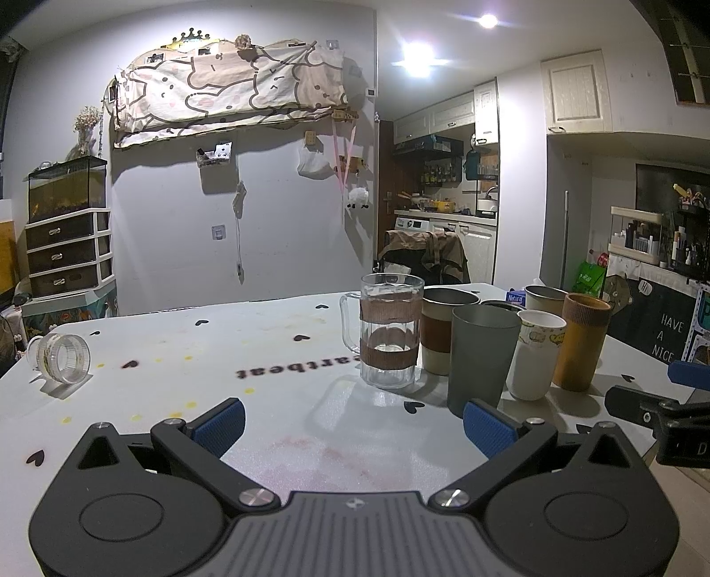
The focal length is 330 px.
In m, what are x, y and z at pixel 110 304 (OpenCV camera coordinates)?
(-0.953, -0.081, 1.037)

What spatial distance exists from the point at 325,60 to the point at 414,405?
4.459 feet

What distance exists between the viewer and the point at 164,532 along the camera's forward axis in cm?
4.5

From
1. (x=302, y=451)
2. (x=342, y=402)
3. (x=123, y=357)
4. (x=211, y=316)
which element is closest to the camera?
(x=302, y=451)

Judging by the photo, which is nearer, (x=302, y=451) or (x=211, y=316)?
(x=302, y=451)

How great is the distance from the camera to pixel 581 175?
1615 millimetres

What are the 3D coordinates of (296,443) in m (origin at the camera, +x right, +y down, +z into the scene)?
(-0.058, 0.115, 0.307)

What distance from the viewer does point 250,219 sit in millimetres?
1222

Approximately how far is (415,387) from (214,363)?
0.288m

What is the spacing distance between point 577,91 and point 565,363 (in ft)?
5.718

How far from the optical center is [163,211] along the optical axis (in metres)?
1.085

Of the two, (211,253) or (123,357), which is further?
(211,253)

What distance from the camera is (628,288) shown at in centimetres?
126.4

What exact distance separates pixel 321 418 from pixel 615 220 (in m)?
1.849

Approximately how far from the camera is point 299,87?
1065 millimetres

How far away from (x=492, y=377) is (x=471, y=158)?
117.69 inches

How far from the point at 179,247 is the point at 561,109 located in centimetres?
203.2

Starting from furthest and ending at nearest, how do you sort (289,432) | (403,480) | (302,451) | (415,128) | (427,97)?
(415,128), (427,97), (289,432), (302,451), (403,480)

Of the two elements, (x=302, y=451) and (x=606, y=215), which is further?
(x=606, y=215)

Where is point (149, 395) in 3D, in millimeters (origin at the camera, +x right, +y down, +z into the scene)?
(-266, 90, 363)

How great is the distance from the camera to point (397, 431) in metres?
0.326

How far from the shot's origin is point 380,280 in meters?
0.418

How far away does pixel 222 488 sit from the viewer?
2.49 inches
